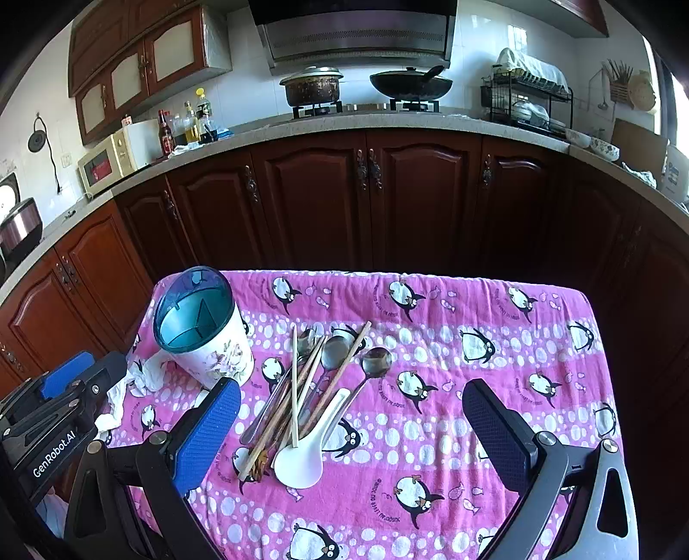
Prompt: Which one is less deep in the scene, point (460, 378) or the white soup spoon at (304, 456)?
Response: the white soup spoon at (304, 456)

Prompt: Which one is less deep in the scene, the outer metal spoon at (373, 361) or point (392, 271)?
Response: the outer metal spoon at (373, 361)

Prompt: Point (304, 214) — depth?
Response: approximately 937 mm

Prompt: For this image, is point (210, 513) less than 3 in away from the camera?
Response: no

